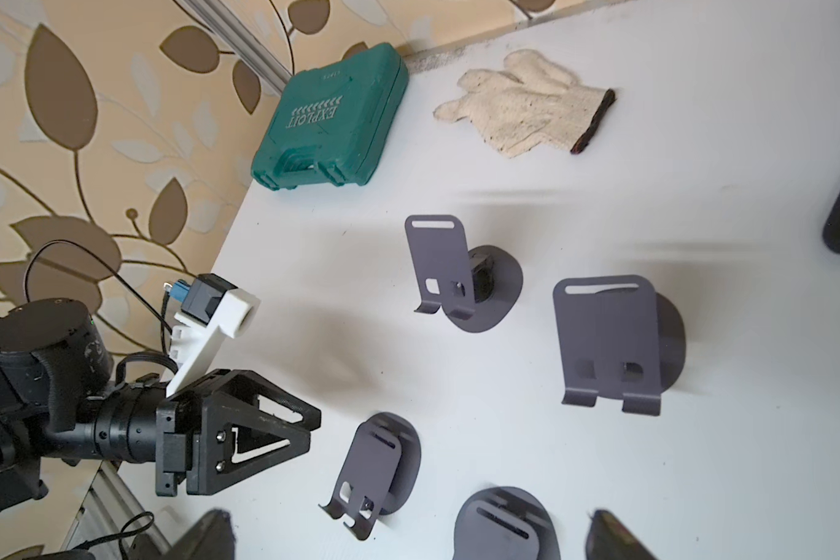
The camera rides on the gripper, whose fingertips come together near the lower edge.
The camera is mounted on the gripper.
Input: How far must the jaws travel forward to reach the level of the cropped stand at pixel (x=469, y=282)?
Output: approximately 25.1 cm
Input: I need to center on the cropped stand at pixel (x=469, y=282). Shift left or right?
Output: right
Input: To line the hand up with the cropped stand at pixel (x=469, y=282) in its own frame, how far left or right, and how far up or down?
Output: right: 4.9 cm, then down: 5.0 cm
